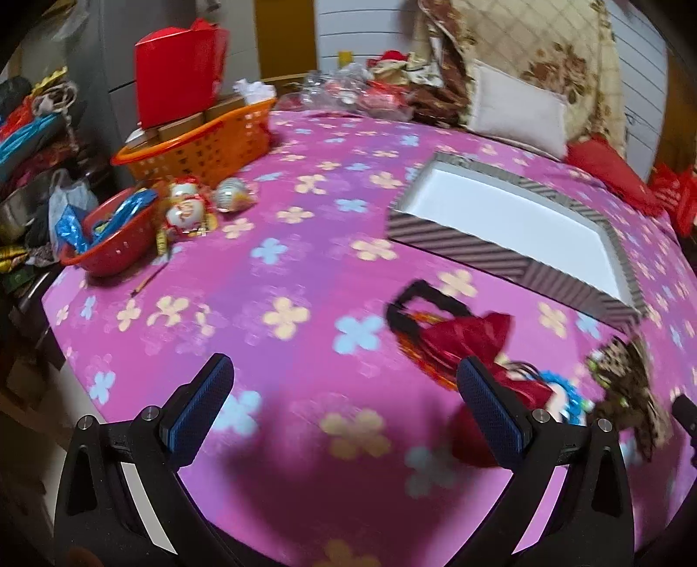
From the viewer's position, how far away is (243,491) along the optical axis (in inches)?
4.82

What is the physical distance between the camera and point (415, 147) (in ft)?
1.62

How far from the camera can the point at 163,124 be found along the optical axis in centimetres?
29.4

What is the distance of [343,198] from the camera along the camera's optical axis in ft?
1.13

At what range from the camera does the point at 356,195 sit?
34.9 centimetres

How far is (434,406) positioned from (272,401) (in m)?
0.11

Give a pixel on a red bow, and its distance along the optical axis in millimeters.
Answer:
[466,340], 162 millimeters

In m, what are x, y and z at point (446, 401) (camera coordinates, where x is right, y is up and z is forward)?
(0.069, -0.079, 0.162)

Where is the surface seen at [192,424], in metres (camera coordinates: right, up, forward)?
(-0.050, -0.046, 0.069)

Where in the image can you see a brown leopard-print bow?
[627, 388]

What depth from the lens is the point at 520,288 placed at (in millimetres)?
227

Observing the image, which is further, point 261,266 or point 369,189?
point 369,189

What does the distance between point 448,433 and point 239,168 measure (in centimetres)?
51.0

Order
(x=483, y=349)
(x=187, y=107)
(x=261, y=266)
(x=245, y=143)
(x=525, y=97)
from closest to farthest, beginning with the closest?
(x=483, y=349)
(x=261, y=266)
(x=187, y=107)
(x=245, y=143)
(x=525, y=97)

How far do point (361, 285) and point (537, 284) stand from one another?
0.17 meters

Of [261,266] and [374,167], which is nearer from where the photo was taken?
[261,266]

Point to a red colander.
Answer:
(109, 244)

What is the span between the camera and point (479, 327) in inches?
6.40

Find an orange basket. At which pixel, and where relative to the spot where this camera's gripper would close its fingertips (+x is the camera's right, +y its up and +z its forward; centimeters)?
[196,148], offset (-21.7, 23.4, 18.3)

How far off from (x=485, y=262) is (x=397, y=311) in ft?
0.36

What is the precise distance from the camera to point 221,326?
8.30 inches
